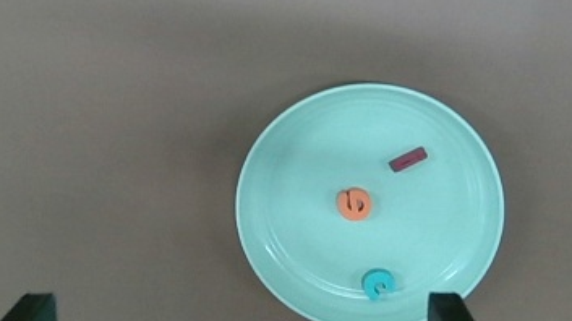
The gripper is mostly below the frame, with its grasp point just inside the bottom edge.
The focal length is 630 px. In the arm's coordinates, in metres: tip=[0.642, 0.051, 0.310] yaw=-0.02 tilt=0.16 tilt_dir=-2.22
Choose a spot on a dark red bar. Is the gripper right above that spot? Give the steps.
Dark red bar: pixel (417, 154)
Spot straight below the gripper: (310, 59)
Gap right in the image ≈ 0.079 m
Gap up in the image ≈ -0.071 m
Image right, in the arm's axes = (cos(yaw), sin(yaw)) = (cos(-0.02), sin(-0.02)) = (1.000, -0.020)
Image up, in the arm's axes = (-sin(yaw), cos(yaw)) = (0.020, 1.000)
Move = gap right × image right + gap up × image up = 0.079 × (1.000, -0.020) + (-0.071) × (0.020, 1.000) = (0.078, -0.073) m
New position = tip + move = (0.642, 0.051) + (0.078, -0.073) = (0.720, -0.022) m
Distance to move = √(0.078² + (-0.073)²) = 0.107 m
Lined up (within 0.02 m)? 0.107 ≥ 0.02, so no
